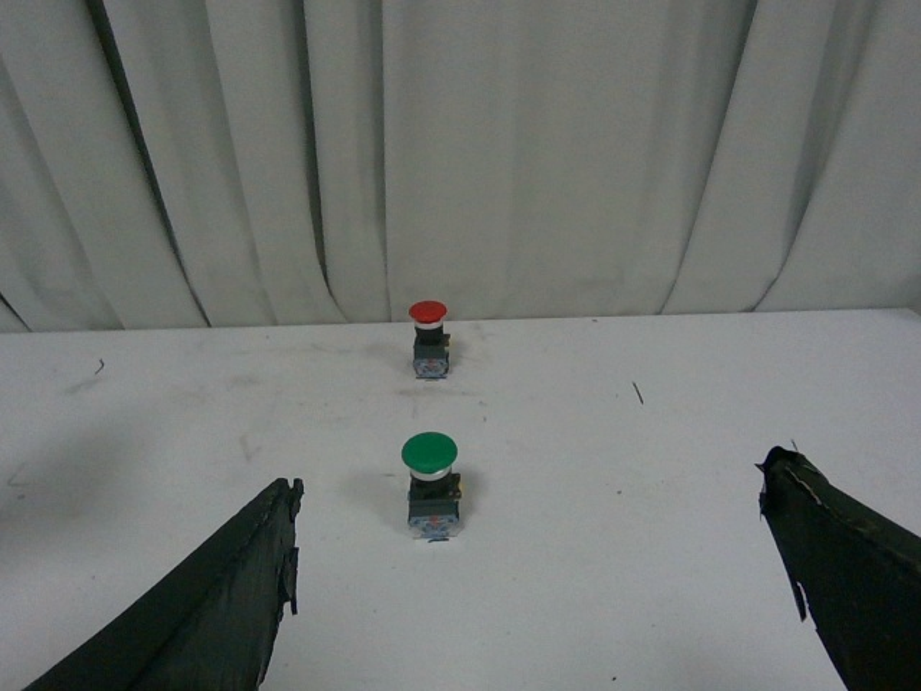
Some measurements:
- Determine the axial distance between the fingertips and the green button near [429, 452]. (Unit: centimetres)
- 22.7 centimetres
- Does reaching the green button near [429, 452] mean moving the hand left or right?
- Left
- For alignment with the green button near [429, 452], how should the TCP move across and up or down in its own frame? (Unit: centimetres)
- Left 3.0 centimetres, down 18.4 centimetres
